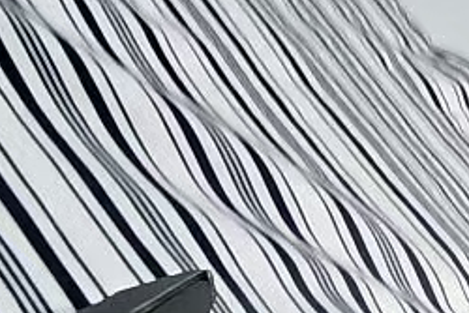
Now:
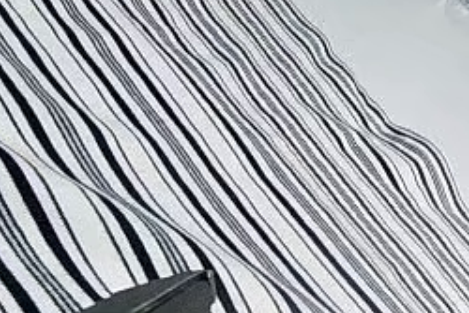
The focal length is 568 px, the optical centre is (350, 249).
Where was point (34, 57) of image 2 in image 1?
out of view
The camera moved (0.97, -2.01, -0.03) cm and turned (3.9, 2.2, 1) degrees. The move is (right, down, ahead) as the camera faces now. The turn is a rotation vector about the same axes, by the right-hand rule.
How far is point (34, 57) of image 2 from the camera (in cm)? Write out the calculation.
Same point in image 1: out of view, so can't triangulate
Depth by eye ≈ 20.3 cm
